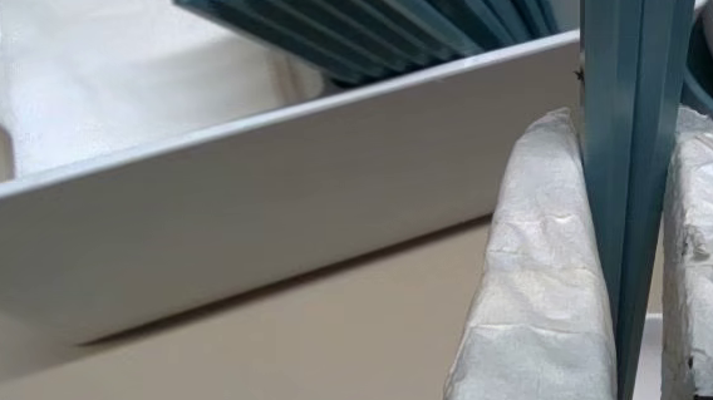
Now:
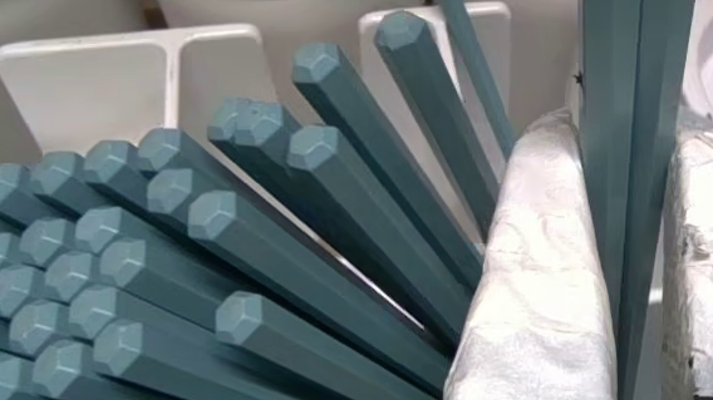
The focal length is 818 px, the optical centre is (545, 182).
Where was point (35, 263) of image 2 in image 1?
out of view
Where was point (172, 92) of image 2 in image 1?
out of view
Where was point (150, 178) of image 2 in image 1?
out of view
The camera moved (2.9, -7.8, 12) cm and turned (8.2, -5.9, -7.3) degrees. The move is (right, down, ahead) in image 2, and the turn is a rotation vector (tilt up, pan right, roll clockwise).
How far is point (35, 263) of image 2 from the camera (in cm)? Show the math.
In image 1: out of view, so can't triangulate
Depth by eye: about 10.8 cm
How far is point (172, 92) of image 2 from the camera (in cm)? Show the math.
In image 1: out of view, so can't triangulate
Depth by eye: about 21.2 cm
